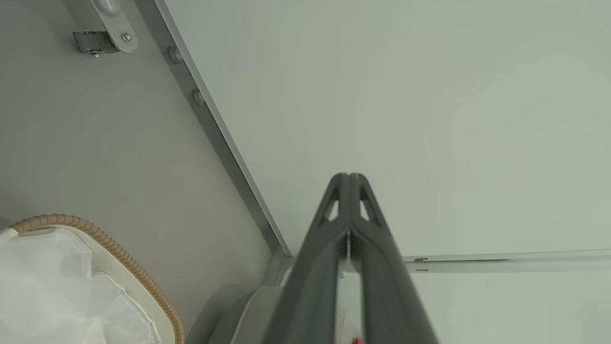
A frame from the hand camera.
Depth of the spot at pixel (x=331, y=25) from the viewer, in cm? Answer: Its depth is about 50.6 cm.
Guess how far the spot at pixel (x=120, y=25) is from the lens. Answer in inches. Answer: I'd estimate 18.9 in.
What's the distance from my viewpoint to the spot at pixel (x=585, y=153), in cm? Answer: Its depth is about 50.0 cm.
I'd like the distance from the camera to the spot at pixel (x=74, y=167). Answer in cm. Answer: It's about 47.6 cm away.
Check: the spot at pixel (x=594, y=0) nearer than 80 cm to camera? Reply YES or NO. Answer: YES.
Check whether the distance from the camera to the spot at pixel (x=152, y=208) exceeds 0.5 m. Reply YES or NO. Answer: YES.
